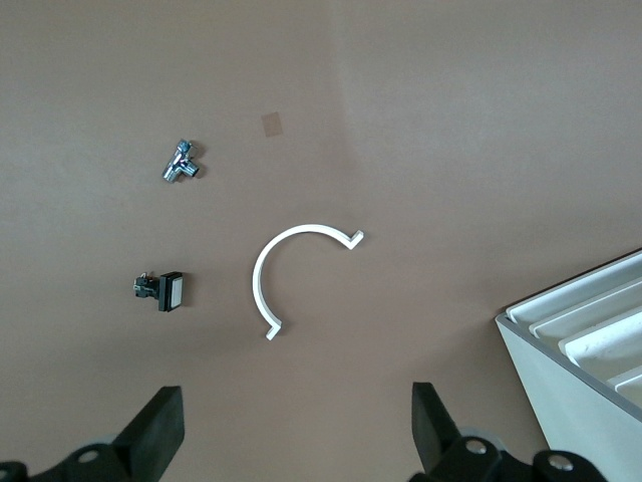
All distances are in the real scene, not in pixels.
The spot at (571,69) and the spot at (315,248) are 42 cm apart.
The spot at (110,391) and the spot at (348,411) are 35 cm apart.
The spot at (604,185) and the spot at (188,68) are 60 cm apart.
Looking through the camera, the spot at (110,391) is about 57 cm away.
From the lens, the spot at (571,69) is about 52 cm away.
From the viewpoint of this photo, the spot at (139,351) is 56 cm away.
